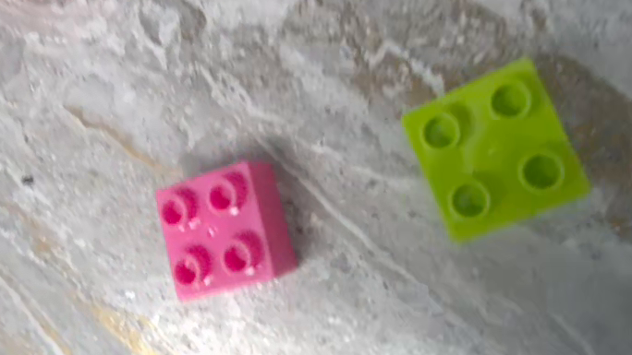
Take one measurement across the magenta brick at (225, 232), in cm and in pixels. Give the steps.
Actual size: about 3.1 cm
Edge pixels: (210, 173), (239, 288)
Size in pixels = sqrt((239 - 210)^2 + (288 - 173)^2) = 119 px
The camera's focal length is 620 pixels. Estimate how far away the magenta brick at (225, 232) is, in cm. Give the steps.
Depth = focal length * actual size / size in pixels = 620 * 3.1 / 119 = 16.2 cm
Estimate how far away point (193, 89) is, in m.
0.20
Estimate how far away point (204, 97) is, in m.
0.20
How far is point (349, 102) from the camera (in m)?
0.18
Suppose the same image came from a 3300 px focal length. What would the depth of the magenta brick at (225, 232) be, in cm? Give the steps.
Depth = focal length * actual size / size in pixels = 3300 * 3.1 / 119 = 86.0 cm
